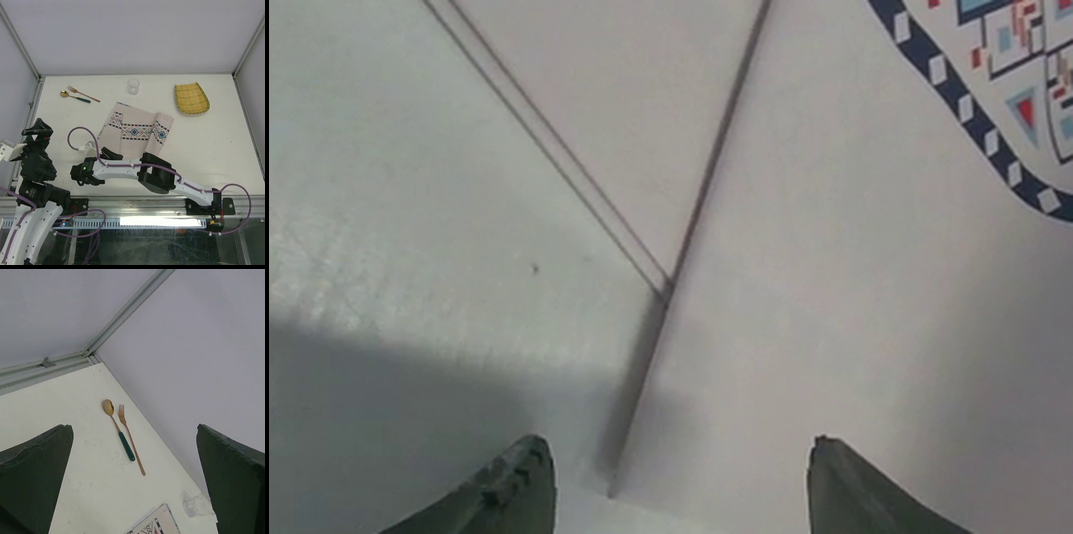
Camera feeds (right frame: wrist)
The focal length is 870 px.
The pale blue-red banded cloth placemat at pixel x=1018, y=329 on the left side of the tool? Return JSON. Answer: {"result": false}
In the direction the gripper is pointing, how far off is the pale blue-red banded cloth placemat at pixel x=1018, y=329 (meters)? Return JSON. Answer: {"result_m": 0.090}
